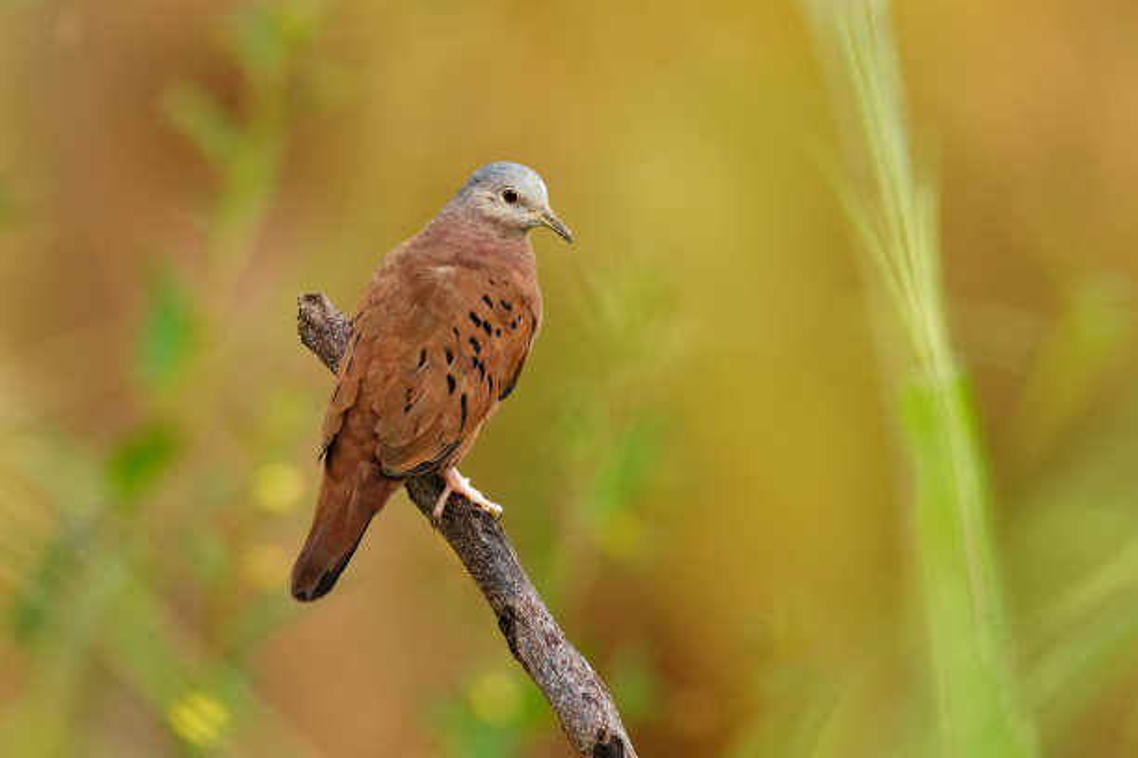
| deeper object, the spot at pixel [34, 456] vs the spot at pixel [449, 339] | The spot at pixel [34, 456]. |
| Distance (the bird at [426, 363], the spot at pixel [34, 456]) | 28.0 cm. |
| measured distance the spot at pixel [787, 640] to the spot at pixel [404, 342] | 23.6 cm. |
